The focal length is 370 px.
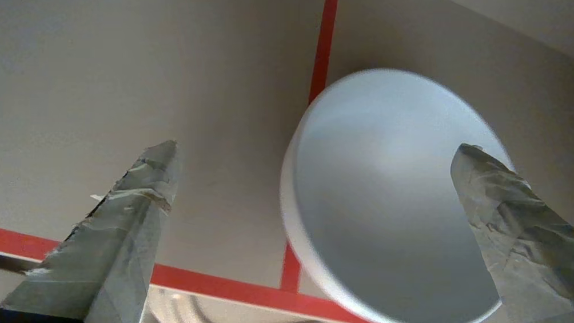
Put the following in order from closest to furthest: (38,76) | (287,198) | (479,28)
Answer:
(287,198)
(38,76)
(479,28)

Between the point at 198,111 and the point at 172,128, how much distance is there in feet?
0.06

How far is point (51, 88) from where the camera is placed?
183 millimetres

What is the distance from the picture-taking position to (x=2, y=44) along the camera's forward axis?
0.600 ft

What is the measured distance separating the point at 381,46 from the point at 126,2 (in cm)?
17.0

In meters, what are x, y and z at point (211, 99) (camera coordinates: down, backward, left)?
(-0.035, -0.212, 0.043)

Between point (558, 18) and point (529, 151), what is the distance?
4.94 inches

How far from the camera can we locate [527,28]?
1.082 feet

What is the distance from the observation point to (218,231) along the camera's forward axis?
0.19 m

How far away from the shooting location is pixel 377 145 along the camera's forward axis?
19.9 cm

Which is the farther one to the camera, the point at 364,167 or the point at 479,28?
the point at 479,28

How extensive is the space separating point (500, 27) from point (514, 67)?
4.1cm

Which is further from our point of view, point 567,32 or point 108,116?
point 567,32

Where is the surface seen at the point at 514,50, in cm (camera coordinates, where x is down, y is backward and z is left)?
(-9.7, -32.3, -19.7)

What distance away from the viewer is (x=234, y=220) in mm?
191

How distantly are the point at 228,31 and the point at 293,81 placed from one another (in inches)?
1.96

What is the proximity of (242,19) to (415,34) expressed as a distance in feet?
0.45

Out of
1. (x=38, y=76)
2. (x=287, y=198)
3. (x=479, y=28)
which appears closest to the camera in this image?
(x=287, y=198)

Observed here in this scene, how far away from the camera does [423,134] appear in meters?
0.20

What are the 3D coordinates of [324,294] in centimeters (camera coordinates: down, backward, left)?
(7.1, -19.4, -2.0)

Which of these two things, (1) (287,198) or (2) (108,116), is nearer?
(1) (287,198)

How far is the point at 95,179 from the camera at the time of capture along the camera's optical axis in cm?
17.5

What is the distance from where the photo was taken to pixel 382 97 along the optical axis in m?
0.18
